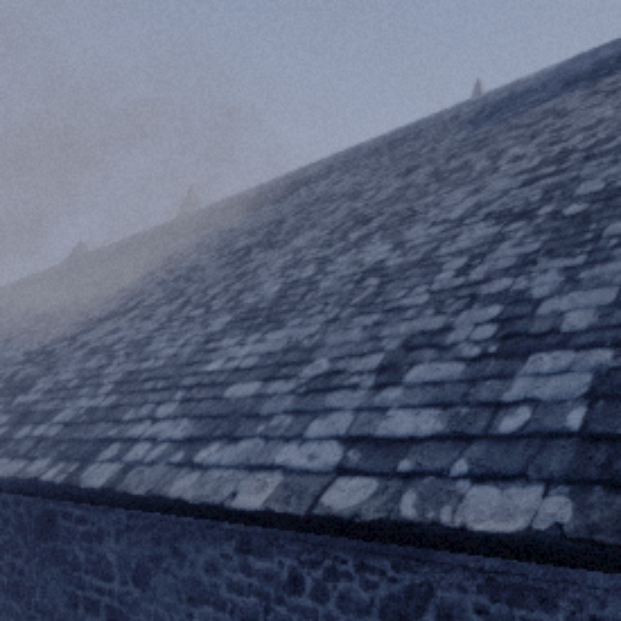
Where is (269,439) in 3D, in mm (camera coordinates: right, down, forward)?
(-299, 1063, 6218)

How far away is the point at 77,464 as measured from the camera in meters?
8.39

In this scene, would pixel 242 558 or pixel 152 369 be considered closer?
pixel 242 558

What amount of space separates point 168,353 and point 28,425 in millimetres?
2495

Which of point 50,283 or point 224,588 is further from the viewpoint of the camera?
point 50,283

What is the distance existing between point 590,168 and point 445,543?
14.7 ft

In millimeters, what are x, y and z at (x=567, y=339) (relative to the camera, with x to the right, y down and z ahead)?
(1784, 200, 4789)

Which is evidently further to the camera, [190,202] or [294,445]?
[190,202]

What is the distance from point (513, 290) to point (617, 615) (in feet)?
9.61

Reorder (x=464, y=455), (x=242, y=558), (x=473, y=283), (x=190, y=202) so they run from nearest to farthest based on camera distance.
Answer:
(x=464, y=455) < (x=242, y=558) < (x=473, y=283) < (x=190, y=202)

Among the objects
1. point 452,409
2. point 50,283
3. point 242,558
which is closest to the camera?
point 452,409

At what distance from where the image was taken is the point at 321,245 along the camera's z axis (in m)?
10.1

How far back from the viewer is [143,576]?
6.98 m

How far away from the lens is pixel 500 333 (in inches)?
212

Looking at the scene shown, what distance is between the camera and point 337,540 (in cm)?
505

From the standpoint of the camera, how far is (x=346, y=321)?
7.33m

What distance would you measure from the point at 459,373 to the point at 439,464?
931 millimetres

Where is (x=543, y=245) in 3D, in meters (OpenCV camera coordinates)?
(2.08, -0.58, 6.16)

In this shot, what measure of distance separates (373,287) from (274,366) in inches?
51.9

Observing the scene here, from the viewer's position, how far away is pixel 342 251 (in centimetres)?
932

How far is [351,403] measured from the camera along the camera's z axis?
5894 mm

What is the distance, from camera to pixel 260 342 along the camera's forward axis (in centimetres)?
829

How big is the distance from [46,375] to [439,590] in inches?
395
